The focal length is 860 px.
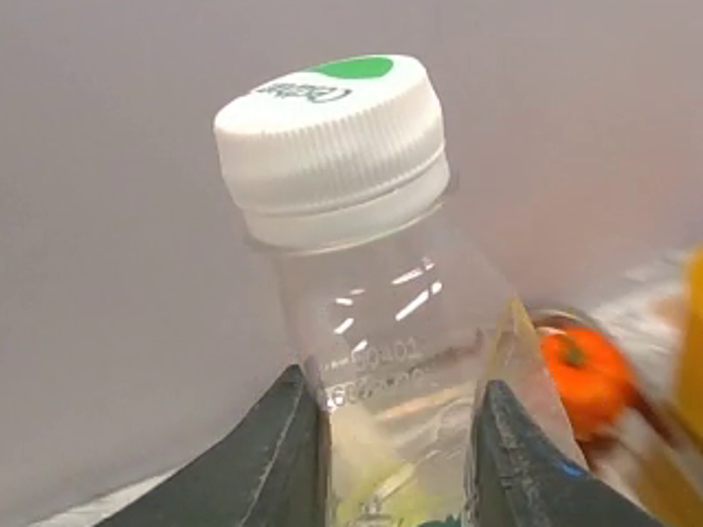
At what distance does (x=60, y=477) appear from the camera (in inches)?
22.57

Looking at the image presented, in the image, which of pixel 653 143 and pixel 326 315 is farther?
pixel 653 143

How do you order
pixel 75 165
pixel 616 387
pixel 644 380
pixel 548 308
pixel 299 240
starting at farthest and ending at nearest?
1. pixel 548 308
2. pixel 644 380
3. pixel 616 387
4. pixel 75 165
5. pixel 299 240

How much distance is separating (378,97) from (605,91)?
497 mm

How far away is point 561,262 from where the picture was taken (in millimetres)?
658

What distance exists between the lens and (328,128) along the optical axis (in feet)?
0.39

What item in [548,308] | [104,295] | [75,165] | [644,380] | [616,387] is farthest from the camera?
[548,308]

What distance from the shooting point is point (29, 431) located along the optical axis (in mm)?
544

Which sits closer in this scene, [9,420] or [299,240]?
[299,240]

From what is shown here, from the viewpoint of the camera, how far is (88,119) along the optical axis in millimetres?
442

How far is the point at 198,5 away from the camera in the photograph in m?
0.43

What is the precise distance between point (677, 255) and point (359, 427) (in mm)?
648

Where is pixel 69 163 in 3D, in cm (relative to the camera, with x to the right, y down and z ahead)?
(-14.4, -5.1, 45.2)

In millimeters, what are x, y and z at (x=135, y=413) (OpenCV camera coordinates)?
(-141, 99, 570)

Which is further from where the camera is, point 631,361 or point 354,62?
point 631,361

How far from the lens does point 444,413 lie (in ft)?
0.45

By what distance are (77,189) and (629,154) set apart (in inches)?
15.15

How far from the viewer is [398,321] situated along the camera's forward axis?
5.23 inches

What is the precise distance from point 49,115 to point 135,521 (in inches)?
15.12

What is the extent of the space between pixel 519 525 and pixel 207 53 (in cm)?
39.9

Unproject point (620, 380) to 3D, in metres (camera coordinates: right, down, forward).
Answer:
(0.181, 0.079, 0.567)

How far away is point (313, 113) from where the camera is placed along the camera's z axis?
11.9 centimetres

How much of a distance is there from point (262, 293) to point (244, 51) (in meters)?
0.16
